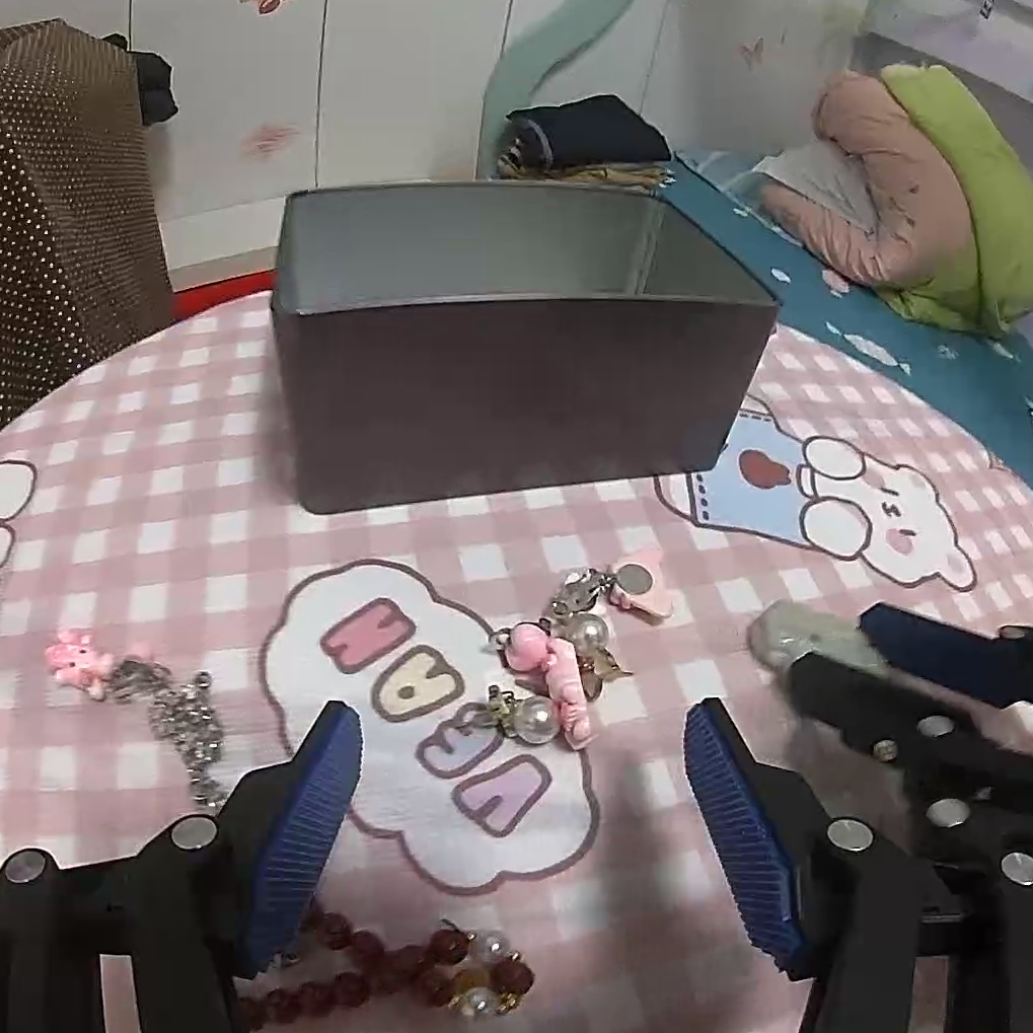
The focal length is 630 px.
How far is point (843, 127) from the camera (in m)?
1.07
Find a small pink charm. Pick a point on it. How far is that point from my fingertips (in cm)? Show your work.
Where the fingertips would meet: at (527, 715), depth: about 13.1 cm
Small pink charm: at (637, 575), depth: about 17.7 cm
Ahead = object depth - fingertip depth = 17.7 - 13.1 = 4.6 cm
Right of the fingertips: about 3.1 cm
Down from the fingertips: about -2.8 cm
Total distance = sqrt(ahead^2 + right^2 + down^2) = sqrt(4.6^2 + 3.1^2 + (-2.8)^2) = 6.2 cm
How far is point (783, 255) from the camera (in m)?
1.16
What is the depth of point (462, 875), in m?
0.12
